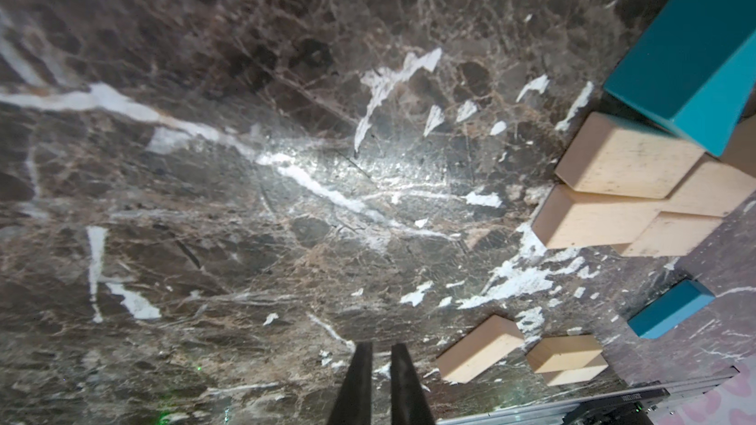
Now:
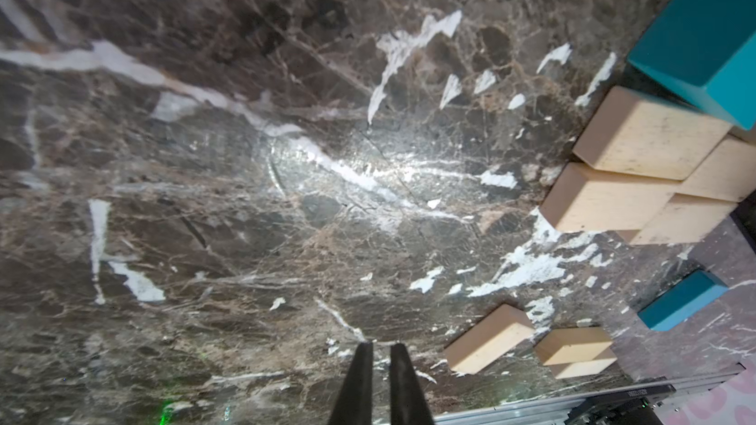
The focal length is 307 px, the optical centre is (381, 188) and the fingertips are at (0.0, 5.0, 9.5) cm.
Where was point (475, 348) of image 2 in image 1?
[467, 358]
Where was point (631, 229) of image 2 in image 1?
[621, 243]
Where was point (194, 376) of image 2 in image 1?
[190, 389]
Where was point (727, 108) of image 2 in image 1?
[696, 137]
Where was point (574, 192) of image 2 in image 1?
[562, 213]
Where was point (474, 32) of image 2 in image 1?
[454, 66]
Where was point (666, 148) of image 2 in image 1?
[643, 171]
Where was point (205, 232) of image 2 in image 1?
[199, 253]
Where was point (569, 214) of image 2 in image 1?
[559, 234]
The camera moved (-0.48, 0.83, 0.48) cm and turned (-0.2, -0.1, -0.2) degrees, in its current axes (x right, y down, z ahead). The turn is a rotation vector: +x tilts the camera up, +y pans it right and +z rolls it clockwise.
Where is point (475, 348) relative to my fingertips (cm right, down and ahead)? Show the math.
Same point in image 1: (467, 358)
Lens distortion: small
Corrected for the turn = (467, 358) rotated by (0.2, 0.1, 0.2) degrees = (467, 357)
Parallax in y = 357 - 348 = 9 px, too small to triangulate
Depth by eye: about 20.8 cm
Right of the camera: about 6.4 cm
Down from the camera: about 10.2 cm
Offset = (right, down, depth) - fingertips = (6.4, 10.2, 20.8) - (0.0, 5.0, 9.5) = (6.4, 5.2, 11.3) cm
Between the fingers? no
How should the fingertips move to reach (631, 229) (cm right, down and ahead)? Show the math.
Same point in image 1: (621, 243)
Lens distortion: small
Corrected for the turn = (621, 243) rotated by (0.2, 0.1, 0.2) degrees = (622, 243)
Parallax in y = 243 - 229 = 14 px
Pixels from centre = 243 - 188 = 55 px
Depth = (focal length * move down - pixels from centre * move ahead) / parallax = (307 * 0.83 - 55 * 0.48) / 14 = (254.81 - 26.4) / 14 = 228.41 / 14 = 16.3 cm
Right of the camera = (x - centre x) * depth / focal length = (631 - 381) * 16.3 / 307 = 13.3 cm
Down from the camera = (y - centre y) * depth / focal length = (229 - 188) * 16.3 / 307 = 2.2 cm
Offset = (right, down, depth) - fingertips = (13.3, 2.2, 16.3) - (0.0, 5.0, 9.5) = (13.3, -2.8, 6.8) cm
Between the fingers? no
